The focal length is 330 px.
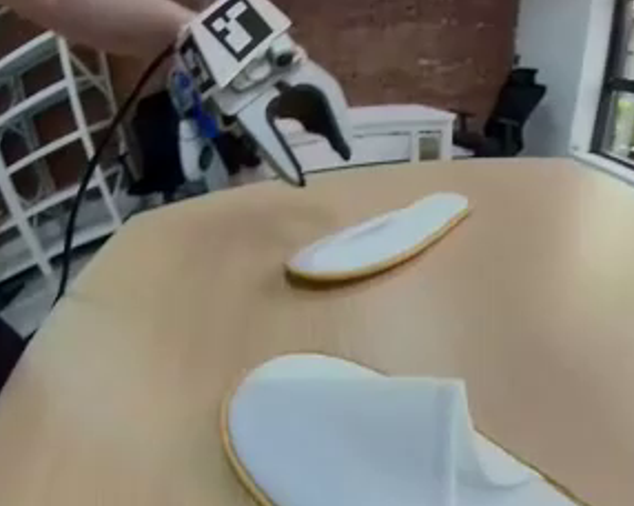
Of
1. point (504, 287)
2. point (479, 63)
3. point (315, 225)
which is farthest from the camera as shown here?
point (479, 63)

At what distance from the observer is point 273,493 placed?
145 mm

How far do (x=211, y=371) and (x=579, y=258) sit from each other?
0.376m

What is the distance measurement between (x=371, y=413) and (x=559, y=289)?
0.227 meters

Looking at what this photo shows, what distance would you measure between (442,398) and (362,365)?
9.0 centimetres

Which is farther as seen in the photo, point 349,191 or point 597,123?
point 597,123

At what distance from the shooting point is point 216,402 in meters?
0.231

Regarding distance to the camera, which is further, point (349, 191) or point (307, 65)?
point (349, 191)

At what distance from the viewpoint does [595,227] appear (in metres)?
0.359

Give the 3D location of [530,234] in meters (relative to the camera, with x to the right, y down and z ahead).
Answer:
(0.253, -0.037, 0.361)

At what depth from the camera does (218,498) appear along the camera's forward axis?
165mm

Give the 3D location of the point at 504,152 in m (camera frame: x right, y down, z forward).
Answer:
(1.405, -0.897, 2.468)

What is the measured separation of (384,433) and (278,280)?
23.7 centimetres

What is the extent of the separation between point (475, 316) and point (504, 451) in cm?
12.7

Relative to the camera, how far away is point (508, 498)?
4.17 inches

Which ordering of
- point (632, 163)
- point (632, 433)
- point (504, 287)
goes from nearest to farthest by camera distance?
1. point (632, 433)
2. point (504, 287)
3. point (632, 163)

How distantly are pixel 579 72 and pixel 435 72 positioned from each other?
4.525 ft

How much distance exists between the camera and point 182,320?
0.337 m

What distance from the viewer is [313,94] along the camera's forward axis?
1.247 feet

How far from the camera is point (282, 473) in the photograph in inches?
5.87

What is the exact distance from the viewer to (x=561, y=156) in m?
2.505

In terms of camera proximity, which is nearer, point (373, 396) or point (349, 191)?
point (373, 396)

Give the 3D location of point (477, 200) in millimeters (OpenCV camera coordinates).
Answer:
(231, -89, 476)
